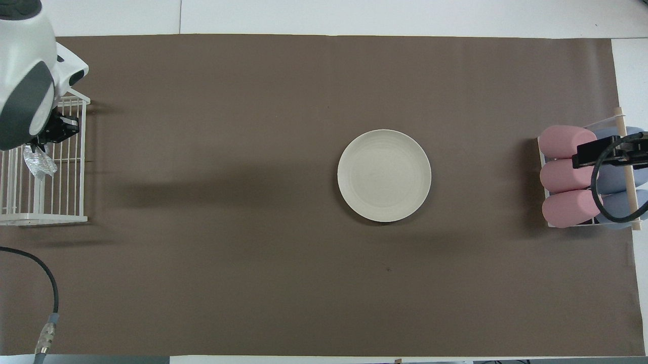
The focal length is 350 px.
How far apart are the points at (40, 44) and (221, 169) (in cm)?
49.2
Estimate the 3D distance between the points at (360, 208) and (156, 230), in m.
0.497
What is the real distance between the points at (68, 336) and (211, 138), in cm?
57.4
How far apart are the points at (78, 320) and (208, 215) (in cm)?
38.3
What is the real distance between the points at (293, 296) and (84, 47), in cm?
83.4
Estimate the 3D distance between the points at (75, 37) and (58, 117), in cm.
52.5
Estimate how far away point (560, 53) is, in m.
0.891
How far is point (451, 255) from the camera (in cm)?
84.0
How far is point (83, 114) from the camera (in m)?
0.864
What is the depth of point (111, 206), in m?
0.847
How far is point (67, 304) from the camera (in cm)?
81.7
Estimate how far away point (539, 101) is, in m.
0.881
